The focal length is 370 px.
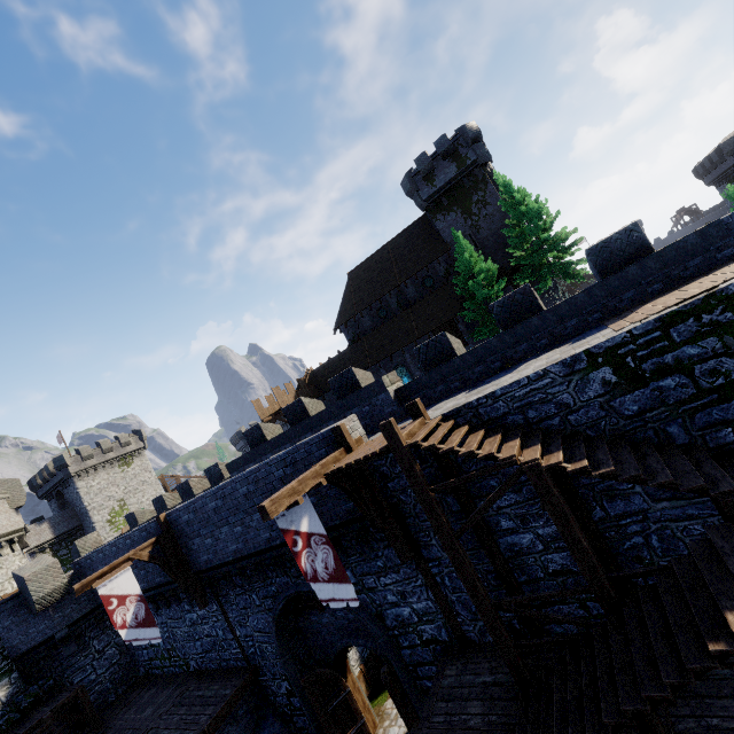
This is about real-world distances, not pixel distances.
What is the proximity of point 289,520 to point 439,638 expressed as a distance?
20.8 ft

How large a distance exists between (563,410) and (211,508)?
12110 mm

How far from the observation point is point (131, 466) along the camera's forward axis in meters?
54.2

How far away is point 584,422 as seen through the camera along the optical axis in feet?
25.7

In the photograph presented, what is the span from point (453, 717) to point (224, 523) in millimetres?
8944

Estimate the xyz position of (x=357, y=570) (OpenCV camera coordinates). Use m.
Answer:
(-0.30, 6.34, 11.43)

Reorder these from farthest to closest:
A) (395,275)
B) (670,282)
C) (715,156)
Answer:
(715,156), (395,275), (670,282)

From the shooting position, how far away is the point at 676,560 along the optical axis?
5.95 metres

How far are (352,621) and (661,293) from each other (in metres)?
14.2

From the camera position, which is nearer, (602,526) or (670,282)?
(602,526)

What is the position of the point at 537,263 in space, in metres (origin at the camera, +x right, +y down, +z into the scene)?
(12.57, -7.66, 27.08)

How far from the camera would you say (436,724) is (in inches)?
326

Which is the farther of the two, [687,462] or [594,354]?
[594,354]

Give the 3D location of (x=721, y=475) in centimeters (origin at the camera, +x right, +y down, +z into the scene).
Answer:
(567, 173, 586)

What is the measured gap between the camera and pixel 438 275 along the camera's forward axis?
3631cm

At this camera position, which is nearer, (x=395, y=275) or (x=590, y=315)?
(x=590, y=315)

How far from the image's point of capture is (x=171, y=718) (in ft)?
46.2

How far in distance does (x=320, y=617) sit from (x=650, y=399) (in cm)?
1329

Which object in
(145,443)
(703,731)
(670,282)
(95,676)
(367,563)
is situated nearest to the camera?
(703,731)

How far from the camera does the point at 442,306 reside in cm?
3409

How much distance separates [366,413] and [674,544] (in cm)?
923

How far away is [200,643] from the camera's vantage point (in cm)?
1617

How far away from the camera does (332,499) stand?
1077 centimetres
